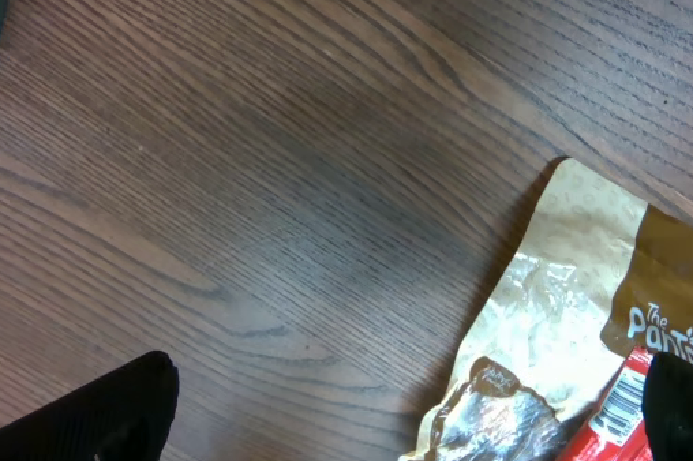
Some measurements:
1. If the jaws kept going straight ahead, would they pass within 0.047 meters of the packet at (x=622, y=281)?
No.
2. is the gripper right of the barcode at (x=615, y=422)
No.
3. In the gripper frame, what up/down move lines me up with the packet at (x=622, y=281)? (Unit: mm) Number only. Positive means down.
35
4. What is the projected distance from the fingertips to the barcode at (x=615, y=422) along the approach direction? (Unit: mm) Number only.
58
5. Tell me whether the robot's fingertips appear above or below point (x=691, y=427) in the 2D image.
Above.
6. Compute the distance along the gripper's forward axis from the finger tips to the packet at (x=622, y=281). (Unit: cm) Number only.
9.0
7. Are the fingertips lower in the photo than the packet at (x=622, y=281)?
Yes.
